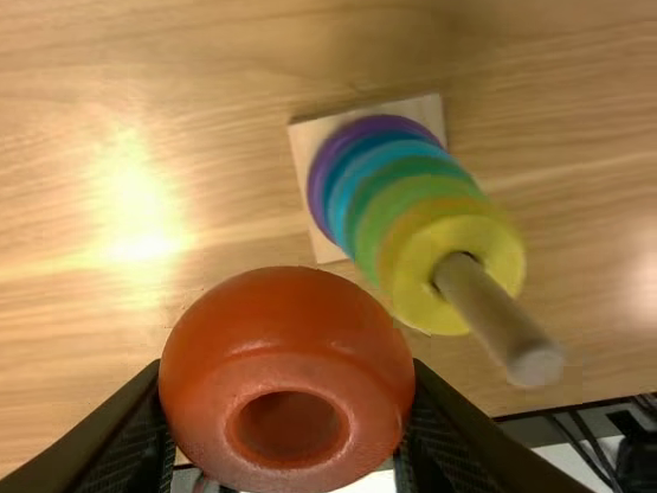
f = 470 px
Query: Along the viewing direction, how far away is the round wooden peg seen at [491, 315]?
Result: 11.8 cm
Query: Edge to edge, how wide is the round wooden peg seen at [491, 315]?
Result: 1.3 cm
